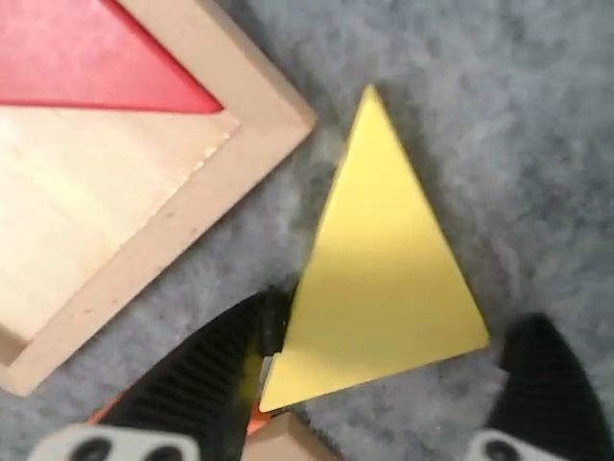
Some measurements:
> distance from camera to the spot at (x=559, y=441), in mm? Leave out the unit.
75
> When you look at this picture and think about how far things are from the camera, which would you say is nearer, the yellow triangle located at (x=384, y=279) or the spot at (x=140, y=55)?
spot at (x=140, y=55)
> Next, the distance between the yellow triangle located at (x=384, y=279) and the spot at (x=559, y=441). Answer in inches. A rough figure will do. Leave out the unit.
2
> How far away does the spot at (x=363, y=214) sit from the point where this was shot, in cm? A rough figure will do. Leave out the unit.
9
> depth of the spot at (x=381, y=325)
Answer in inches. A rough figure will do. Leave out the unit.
4
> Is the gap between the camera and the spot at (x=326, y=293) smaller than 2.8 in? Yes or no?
No
